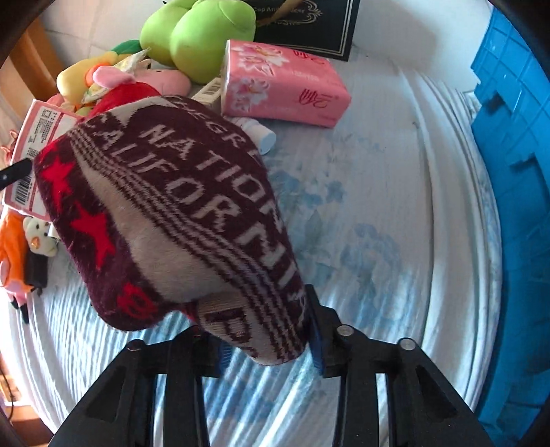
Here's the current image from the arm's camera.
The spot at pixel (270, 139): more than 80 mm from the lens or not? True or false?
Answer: True
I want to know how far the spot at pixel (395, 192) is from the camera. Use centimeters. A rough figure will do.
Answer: ~17 cm
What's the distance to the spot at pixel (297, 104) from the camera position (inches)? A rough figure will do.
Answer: ~6 in
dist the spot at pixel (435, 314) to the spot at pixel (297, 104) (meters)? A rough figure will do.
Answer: ~0.22 m
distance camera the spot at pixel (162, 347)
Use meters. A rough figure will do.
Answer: ~0.07 m
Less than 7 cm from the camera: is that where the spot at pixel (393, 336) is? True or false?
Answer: False
